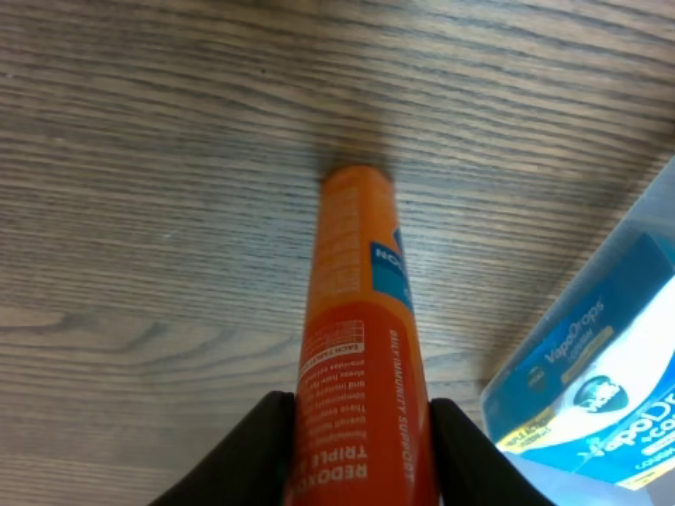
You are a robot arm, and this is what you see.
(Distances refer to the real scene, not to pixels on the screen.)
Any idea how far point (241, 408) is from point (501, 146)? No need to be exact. 7 inches
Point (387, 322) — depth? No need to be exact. 4 inches
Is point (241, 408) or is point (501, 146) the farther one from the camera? point (241, 408)
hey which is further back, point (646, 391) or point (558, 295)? point (558, 295)
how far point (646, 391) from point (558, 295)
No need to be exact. 2 inches
